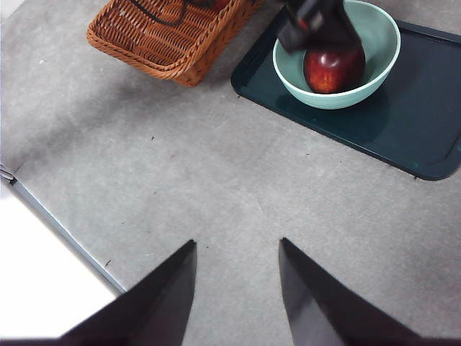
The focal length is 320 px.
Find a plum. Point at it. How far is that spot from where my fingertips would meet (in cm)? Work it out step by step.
Where the fingertips would meet: at (238, 250), depth ≈ 12.3 cm
Plum: at (333, 68), depth ≈ 31.5 cm
Ahead = object depth - fingertip depth = 31.5 - 12.3 = 19.2 cm
Right of the fingertips ≈ 9.3 cm
Down from the fingertips ≈ -13.0 cm
Total distance = √(ahead² + right² + down²) = √(19.2² + 9.3² + (-13.0)²) = 25.0 cm
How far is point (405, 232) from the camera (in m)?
0.289
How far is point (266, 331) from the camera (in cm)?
28.9
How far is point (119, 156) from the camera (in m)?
0.419
